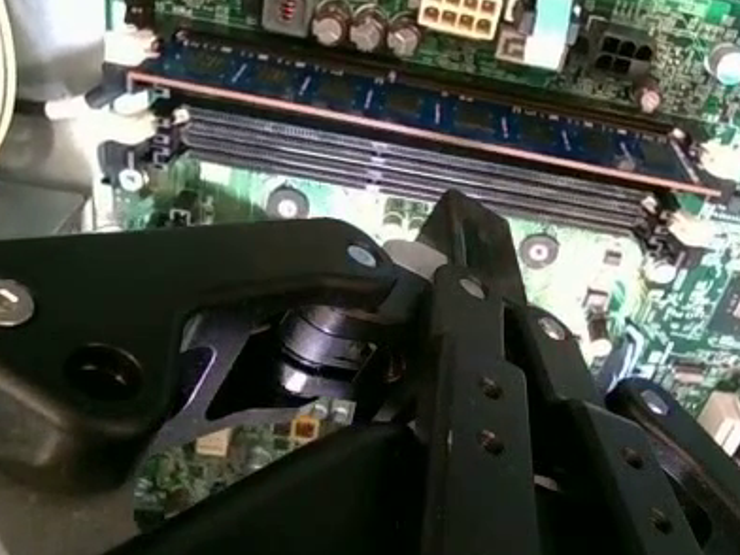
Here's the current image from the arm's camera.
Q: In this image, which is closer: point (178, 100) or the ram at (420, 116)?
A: The ram at (420, 116)
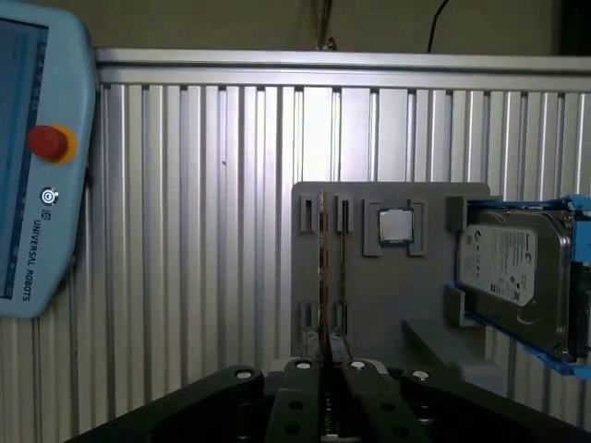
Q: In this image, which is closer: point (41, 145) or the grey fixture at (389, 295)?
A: Point (41, 145)
